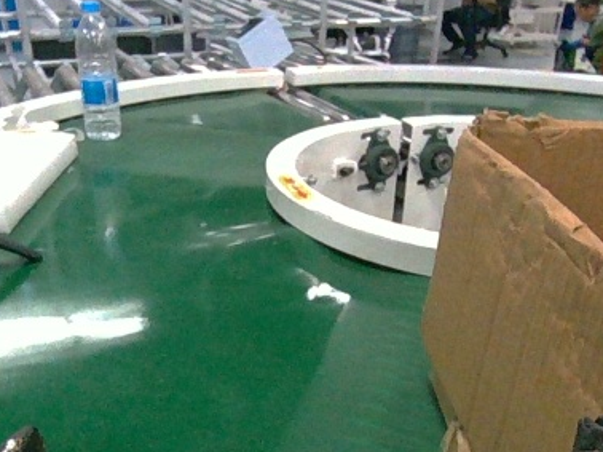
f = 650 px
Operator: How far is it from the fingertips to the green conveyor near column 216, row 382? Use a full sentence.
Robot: Distance from the claw tips to the green conveyor near column 216, row 382 is estimated at 40.2 centimetres.
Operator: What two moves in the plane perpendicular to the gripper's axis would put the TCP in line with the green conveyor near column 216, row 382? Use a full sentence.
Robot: Aligning the claw with the green conveyor near column 216, row 382 in the gripper frame takes 4.3 centimetres to the left and 23.6 centimetres down.
